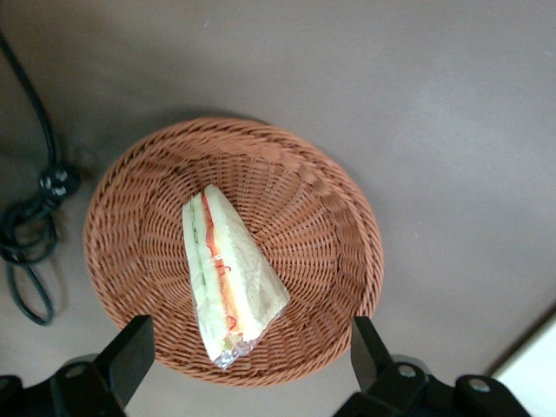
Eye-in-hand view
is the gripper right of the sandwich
yes

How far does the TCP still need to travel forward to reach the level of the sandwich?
approx. 11.6 cm

